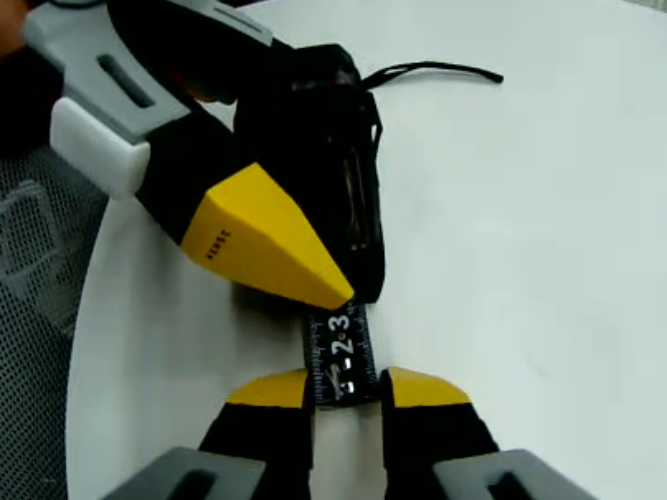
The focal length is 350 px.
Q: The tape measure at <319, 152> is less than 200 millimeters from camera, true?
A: yes
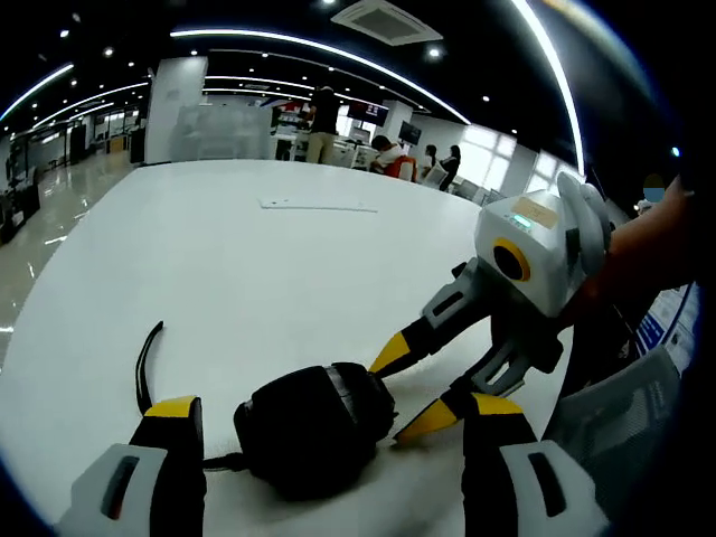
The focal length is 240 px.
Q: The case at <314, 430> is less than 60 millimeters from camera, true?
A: no
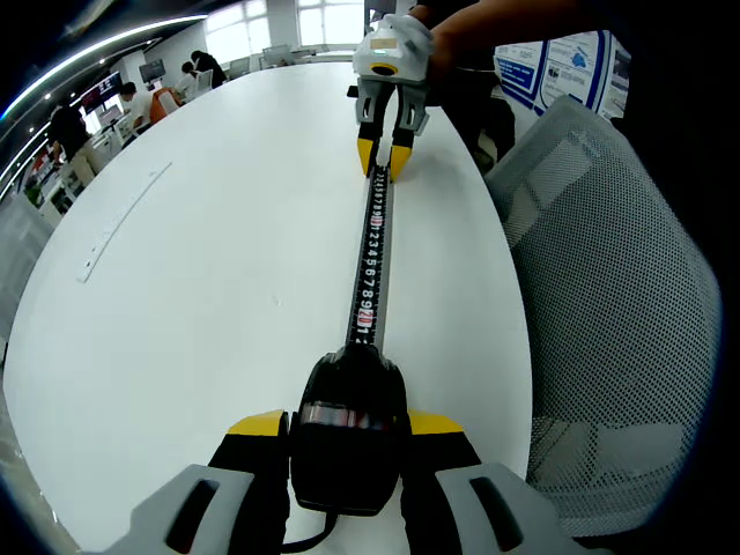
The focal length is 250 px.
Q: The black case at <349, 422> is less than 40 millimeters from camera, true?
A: no
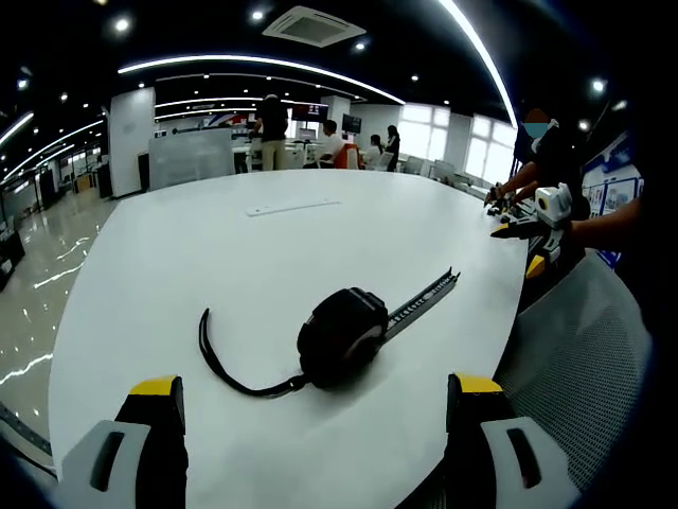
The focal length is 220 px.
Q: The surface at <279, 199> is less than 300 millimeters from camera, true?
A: no
